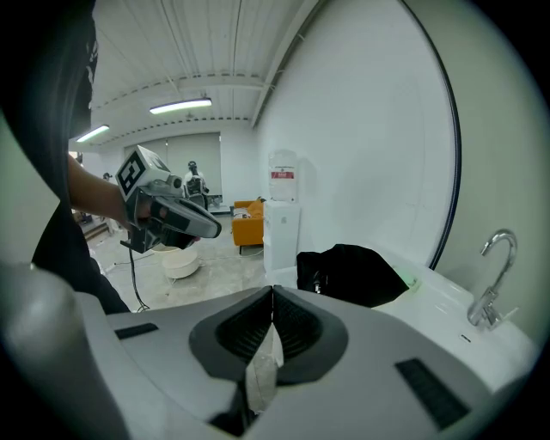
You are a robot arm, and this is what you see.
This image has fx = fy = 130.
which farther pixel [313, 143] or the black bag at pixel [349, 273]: pixel [313, 143]
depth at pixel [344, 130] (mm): 613
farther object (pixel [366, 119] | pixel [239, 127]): pixel [239, 127]
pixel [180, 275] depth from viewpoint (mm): 1196
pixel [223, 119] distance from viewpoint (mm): 2964
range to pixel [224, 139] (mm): 3127
